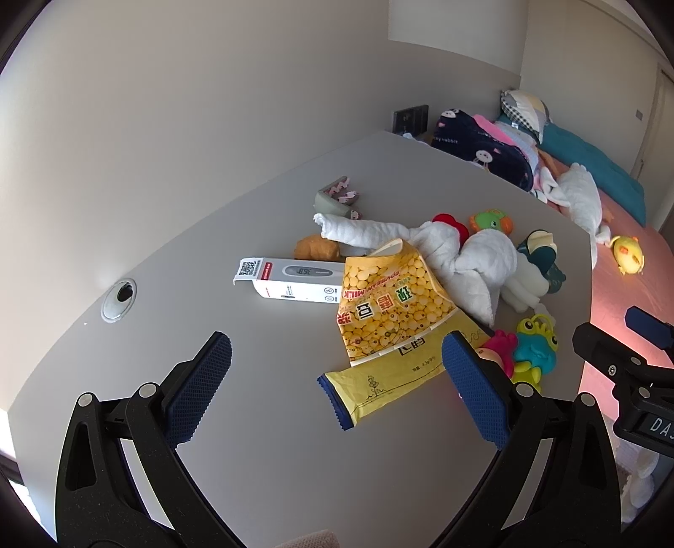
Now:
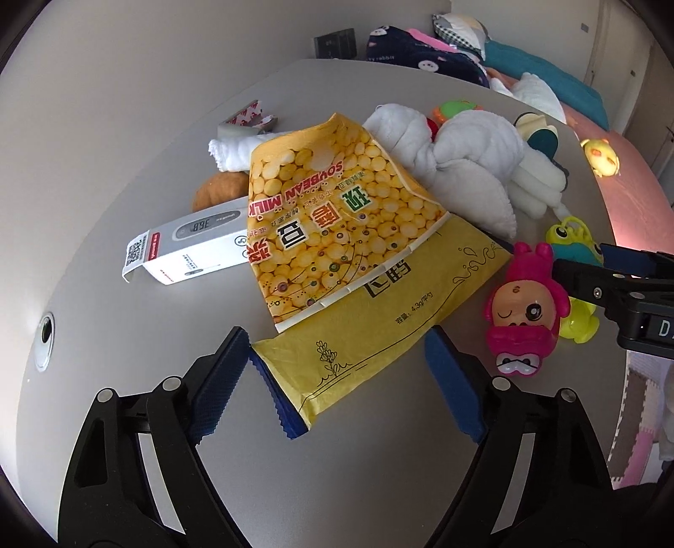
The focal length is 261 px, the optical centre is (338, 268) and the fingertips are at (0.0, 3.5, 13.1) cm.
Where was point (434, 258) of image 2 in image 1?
[440, 336]
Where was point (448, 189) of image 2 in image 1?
[459, 288]
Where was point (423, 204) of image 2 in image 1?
[442, 301]
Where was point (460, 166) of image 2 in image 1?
[470, 275]
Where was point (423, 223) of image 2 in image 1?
[440, 314]
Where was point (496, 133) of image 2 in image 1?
[500, 255]
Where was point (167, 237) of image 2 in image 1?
[278, 269]
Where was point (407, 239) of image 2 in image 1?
[429, 322]
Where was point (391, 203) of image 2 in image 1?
[424, 299]
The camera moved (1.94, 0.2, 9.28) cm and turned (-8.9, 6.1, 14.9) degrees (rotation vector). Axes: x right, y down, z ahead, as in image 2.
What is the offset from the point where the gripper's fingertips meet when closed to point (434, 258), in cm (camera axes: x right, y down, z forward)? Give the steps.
Match in image 1: (440, 336)
Lens distortion: too large to triangulate
Depth ≈ 11.3 cm
Right of the camera ≈ 4.4 cm
Down from the camera ≈ -0.5 cm
From the fingertips = (right, down, depth) - fingertips = (4.4, -0.5, 11.3) - (0.0, 3.5, 13.1) = (4.4, -4.0, -1.8) cm
Is that point where the fingertips would close? no
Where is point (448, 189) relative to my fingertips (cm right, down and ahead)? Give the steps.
Match in image 1: (459, 288)
Lens distortion: too large to triangulate
Depth ≈ 13.6 cm
Right of the camera ≈ 6.4 cm
Down from the camera ≈ -4.6 cm
From the fingertips = (right, down, depth) - fingertips = (6.4, -4.6, 13.6) - (0.0, 3.5, 13.1) = (6.4, -8.1, 0.5) cm
Is that point where the fingertips would close? no
